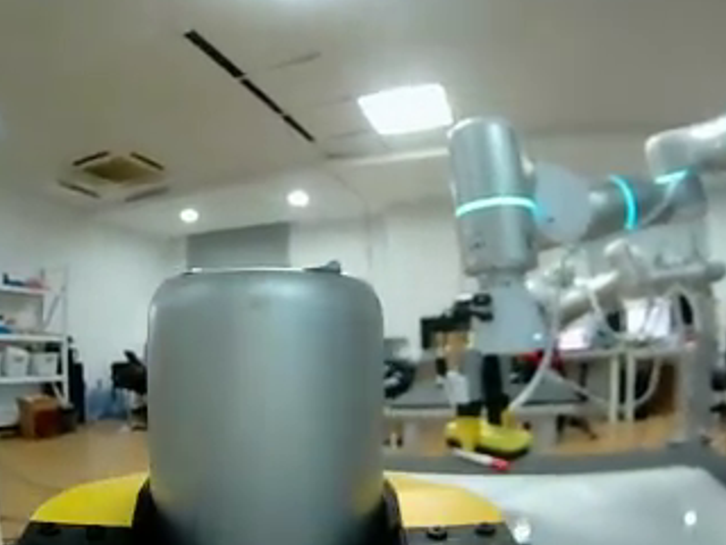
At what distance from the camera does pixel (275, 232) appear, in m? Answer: 5.62
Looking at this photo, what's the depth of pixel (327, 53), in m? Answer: 2.67
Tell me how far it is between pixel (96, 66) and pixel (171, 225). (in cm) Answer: 323
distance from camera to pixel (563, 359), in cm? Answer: 432
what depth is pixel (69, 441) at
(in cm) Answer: 349
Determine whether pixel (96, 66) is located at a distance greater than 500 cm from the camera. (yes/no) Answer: no
